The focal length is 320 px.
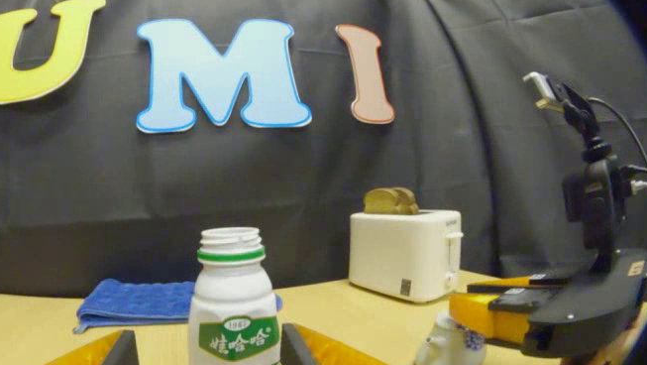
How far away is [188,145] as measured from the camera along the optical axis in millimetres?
570

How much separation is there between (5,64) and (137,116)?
374mm

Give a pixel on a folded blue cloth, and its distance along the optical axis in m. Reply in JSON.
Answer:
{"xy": [136, 302], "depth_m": 0.432}

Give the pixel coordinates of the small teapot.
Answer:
(447, 343)

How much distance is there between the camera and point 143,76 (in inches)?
21.22

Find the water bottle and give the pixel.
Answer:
(236, 348)

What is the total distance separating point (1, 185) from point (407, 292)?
83.3 centimetres

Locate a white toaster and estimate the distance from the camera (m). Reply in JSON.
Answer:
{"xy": [403, 253], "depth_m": 0.569}

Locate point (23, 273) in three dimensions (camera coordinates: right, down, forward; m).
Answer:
(-0.577, 0.214, 0.393)

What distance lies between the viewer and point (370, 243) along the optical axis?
647 mm

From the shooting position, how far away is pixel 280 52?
0.687 m

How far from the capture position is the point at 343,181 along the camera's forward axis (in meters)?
0.737

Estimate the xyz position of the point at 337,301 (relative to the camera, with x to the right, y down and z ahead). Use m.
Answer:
(0.042, 0.256, 0.585)

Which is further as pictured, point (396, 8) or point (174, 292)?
point (396, 8)

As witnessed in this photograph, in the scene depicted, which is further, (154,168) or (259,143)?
(259,143)

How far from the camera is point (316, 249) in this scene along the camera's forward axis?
0.697 meters

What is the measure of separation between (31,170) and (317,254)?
64.7 cm

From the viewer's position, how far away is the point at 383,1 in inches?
36.18

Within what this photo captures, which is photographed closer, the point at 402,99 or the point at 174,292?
the point at 174,292

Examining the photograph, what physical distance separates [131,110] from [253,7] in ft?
1.433

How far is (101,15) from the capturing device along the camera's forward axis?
505 millimetres
